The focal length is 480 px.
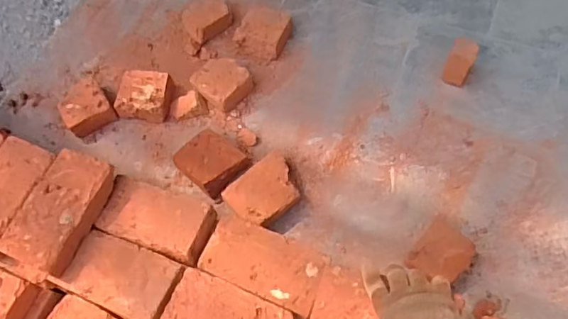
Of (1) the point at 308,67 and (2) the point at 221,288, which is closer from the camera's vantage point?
(2) the point at 221,288

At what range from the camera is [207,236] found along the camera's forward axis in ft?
2.644

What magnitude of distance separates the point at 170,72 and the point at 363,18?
465 mm

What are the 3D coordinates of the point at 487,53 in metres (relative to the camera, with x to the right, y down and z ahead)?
(0.444, -0.232, 1.046)

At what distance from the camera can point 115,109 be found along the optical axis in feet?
3.338

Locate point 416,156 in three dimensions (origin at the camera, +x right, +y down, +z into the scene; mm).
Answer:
(270, -7, 977)

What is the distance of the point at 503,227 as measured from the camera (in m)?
0.903

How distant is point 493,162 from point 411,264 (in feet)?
0.934

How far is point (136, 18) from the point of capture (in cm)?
116.1

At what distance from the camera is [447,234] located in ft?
2.765

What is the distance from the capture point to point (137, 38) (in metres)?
1.138

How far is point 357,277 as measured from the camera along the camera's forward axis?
688 mm

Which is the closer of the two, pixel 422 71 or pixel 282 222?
pixel 282 222

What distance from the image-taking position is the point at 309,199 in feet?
3.144

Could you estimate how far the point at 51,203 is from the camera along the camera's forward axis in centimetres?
78.6

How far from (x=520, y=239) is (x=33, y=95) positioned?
1.071 metres

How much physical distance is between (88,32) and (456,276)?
98.5 centimetres

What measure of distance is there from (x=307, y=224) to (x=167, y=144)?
0.349 m

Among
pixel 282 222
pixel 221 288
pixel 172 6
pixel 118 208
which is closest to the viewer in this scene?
pixel 221 288

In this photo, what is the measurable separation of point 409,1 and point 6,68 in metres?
1.009

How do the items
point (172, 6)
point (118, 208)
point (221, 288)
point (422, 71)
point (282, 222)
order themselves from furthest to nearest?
point (172, 6) → point (422, 71) → point (282, 222) → point (118, 208) → point (221, 288)

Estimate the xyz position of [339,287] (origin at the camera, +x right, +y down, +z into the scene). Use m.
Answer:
(0.080, 0.184, 0.686)
